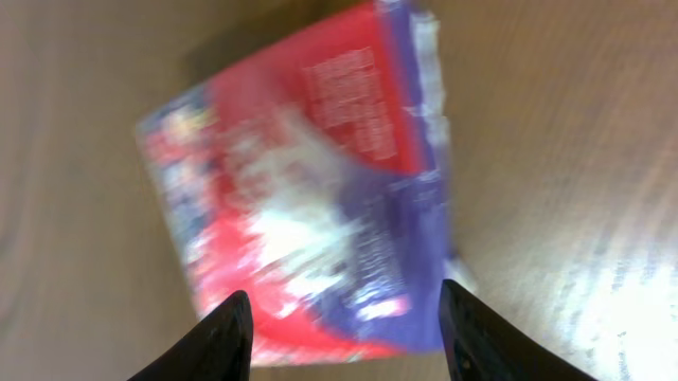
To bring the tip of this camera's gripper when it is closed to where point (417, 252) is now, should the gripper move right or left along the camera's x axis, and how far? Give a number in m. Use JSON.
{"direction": "right", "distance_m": 0.027}

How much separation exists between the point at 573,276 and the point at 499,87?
0.093 m

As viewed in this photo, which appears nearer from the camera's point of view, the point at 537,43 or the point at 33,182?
the point at 537,43

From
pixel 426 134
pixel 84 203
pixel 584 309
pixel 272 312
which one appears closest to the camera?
pixel 426 134

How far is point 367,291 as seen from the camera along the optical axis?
12.1cm

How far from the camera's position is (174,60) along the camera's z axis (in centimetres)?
20.1

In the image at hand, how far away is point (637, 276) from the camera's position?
148 millimetres

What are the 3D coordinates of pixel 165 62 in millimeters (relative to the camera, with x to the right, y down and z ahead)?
(-101, -75, 203)

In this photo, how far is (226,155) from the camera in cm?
13.1

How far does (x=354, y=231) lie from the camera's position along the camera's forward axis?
0.118m

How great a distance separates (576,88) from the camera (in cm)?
14.3

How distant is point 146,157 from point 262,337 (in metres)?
0.145

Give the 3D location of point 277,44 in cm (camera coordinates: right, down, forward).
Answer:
(-2.1, -5.1, 12.0)

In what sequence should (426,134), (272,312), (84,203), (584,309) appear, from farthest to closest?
(84,203) > (584,309) > (272,312) > (426,134)

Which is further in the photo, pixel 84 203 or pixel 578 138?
pixel 84 203

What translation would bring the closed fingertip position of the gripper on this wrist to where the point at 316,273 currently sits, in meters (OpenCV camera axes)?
(-0.007, -0.004, 0.031)

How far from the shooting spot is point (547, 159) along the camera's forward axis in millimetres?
151

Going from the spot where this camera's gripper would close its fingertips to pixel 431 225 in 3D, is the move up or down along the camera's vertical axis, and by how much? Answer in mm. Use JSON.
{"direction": "up", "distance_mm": 23}

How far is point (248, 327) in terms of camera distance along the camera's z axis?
93 millimetres

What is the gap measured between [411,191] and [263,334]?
8.6cm

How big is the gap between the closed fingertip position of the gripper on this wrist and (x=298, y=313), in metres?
0.042

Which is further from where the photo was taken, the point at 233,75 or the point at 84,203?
the point at 84,203

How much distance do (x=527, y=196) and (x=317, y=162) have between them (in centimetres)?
10.2

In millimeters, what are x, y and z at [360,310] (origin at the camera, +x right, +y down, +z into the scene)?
(9, 44, 123)

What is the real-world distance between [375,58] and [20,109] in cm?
28.0

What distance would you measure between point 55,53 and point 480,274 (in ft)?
0.976

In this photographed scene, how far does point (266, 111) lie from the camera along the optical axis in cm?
12.2
